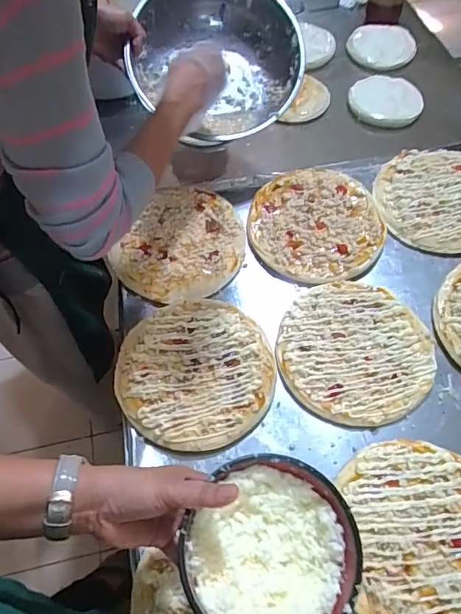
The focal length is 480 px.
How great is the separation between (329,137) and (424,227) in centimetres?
42.2

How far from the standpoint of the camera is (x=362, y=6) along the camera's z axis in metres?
1.266

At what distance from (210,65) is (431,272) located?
0.428 meters

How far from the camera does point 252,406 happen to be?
0.595 metres

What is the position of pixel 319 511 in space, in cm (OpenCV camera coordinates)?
(7.6, 17.5, 41.0)

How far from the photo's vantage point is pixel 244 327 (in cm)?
65.3

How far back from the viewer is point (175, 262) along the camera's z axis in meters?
0.701

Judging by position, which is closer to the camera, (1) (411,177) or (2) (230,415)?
(2) (230,415)

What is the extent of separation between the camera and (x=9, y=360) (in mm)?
1541

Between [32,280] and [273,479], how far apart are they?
1.476ft

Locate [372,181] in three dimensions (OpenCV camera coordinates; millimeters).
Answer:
(237, -208, 797)

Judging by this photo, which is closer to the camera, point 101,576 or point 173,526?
point 173,526

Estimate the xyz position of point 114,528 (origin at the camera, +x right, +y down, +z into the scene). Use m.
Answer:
(-0.094, 0.180, 0.389)

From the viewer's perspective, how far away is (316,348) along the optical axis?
634 millimetres

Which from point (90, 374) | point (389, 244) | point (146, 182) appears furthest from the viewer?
point (90, 374)

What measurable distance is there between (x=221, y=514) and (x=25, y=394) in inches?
50.89

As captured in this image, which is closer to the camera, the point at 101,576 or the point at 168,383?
the point at 168,383

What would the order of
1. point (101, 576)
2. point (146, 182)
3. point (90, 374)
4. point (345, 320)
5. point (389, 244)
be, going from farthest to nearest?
point (101, 576) > point (90, 374) > point (389, 244) > point (345, 320) > point (146, 182)

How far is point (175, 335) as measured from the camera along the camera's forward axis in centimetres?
64.6

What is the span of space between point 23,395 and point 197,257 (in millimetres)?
1099

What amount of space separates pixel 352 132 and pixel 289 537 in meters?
0.880

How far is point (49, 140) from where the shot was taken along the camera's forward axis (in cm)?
40.9

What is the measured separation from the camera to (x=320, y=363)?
24.60 inches
